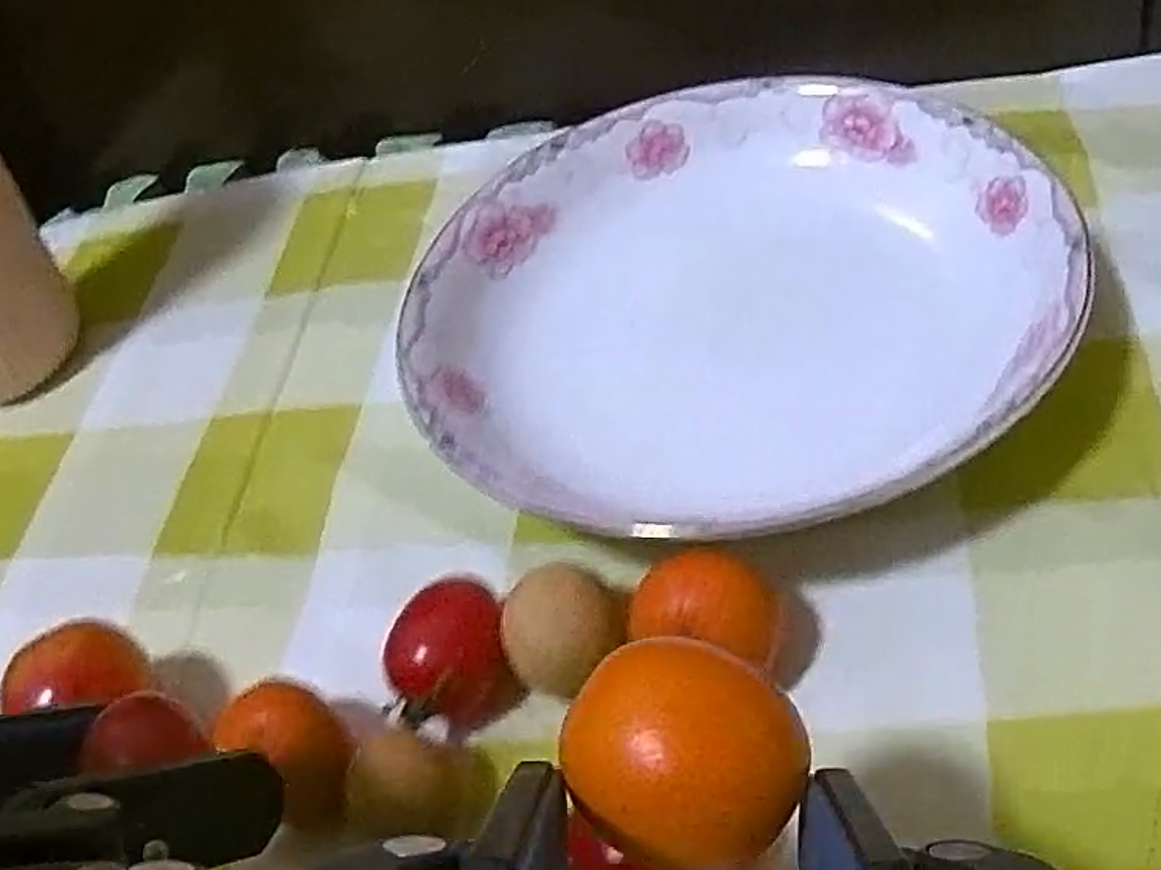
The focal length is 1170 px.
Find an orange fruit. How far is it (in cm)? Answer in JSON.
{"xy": [687, 762], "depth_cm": 13.7}
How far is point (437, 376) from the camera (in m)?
0.299
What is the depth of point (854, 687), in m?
0.250
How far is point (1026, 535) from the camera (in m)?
0.266
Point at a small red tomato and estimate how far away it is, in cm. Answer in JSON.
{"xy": [446, 664], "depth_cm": 25.2}
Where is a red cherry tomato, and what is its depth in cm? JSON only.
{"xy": [143, 726], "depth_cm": 18.8}
